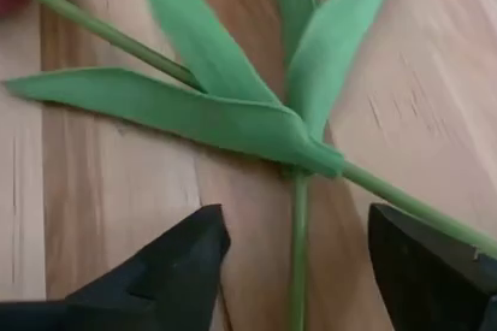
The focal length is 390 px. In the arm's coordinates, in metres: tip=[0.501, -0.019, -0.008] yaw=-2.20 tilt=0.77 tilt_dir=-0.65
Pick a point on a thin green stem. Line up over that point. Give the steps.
Thin green stem: at (300, 238)
Going straight down, the gripper lands at: (303, 220)
Offset right in the image ≈ -0.001 m
Offset up in the image ≈ -0.006 m
Image right, in the arm's axes = (cos(yaw), sin(yaw)) = (cos(-2.20), sin(-2.20)) = (-0.589, -0.808)
Image up, in the arm's axes = (-sin(yaw), cos(yaw)) = (0.808, -0.589)
Move = offset right × image right + offset up × image up = -0.001 × (-0.589, -0.808) + (-0.006) × (0.808, -0.589) = (-0.004, 0.004) m
New position = tip + move = (0.501, -0.019) + (-0.004, 0.004) = (0.497, -0.015) m
Length of the move = √((-0.004)² + 0.004²) = 0.006 m
Lined up already (within 0.02 m)? 0.006 < 0.02, so yes
